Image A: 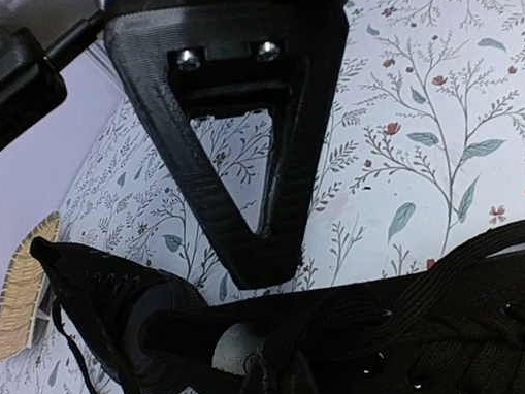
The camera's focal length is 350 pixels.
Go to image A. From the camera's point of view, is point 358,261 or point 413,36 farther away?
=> Farther: point 413,36
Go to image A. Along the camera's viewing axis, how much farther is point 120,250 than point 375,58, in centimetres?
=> 5.7 cm farther.
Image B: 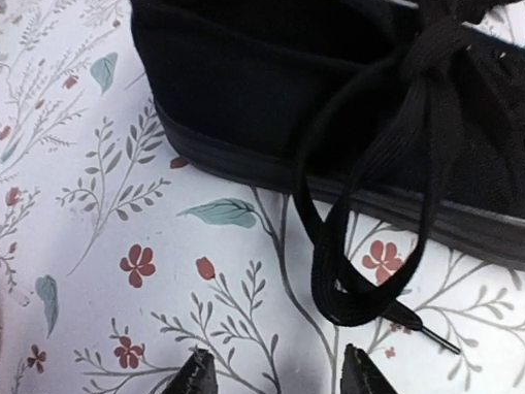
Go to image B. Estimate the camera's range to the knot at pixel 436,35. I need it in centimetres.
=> I'd say 7.6 cm.
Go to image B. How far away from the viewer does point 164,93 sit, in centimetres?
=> Roughly 11.6 cm.
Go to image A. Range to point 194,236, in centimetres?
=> About 28.5 cm.
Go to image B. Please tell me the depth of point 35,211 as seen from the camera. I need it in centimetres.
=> About 15.4 cm.
